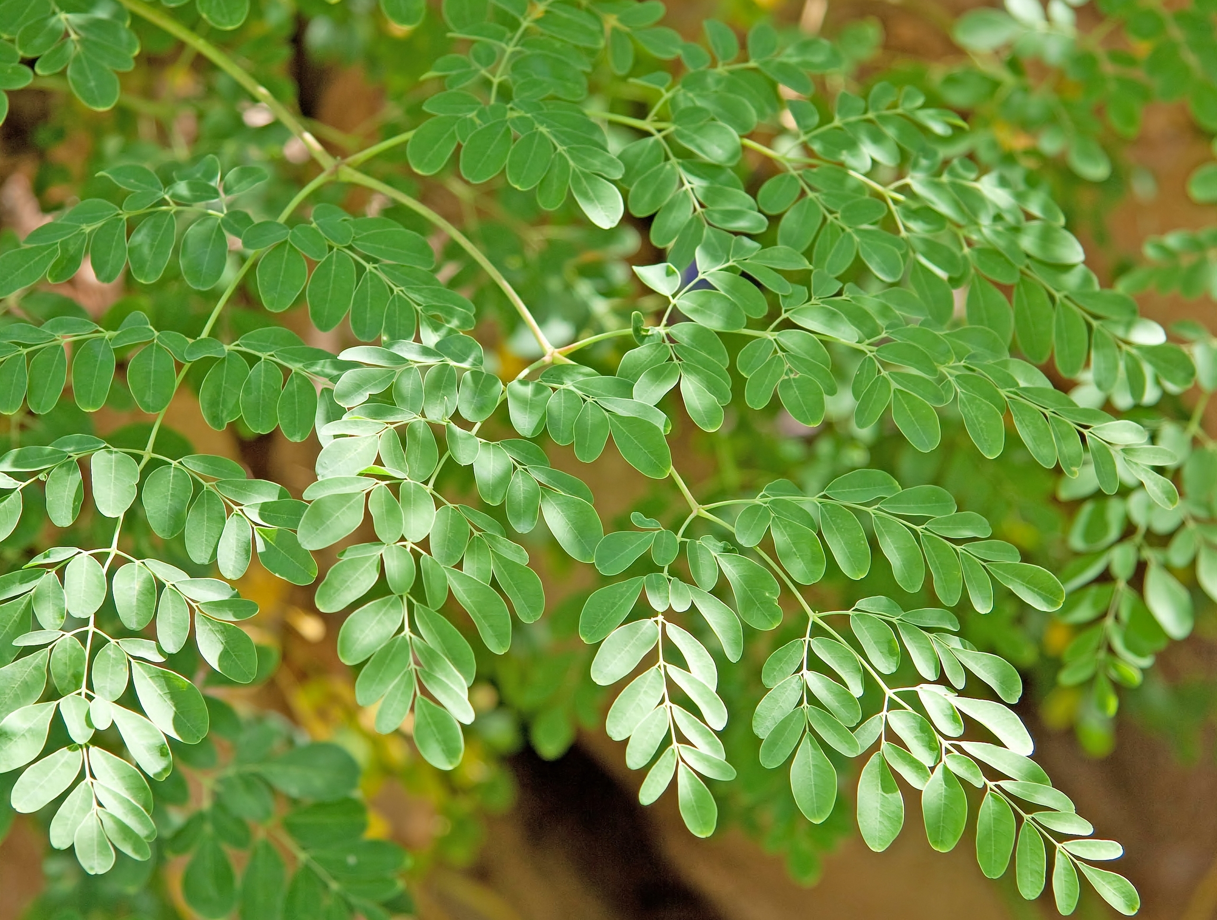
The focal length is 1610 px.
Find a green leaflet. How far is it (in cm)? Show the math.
Pixel: (879, 804)
Opposite edges: (876, 751), (881, 851)
Apparent size = √((881 − 876)² + (851 − 751)²) = 100 px
Actual size ≈ 1.7 cm
Depth = focal length × actual size / apparent size = 1610 × 1.7 / 100 = 27.4 cm
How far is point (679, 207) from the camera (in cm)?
31.6
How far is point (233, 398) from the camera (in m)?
0.29
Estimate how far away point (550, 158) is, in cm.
31.0
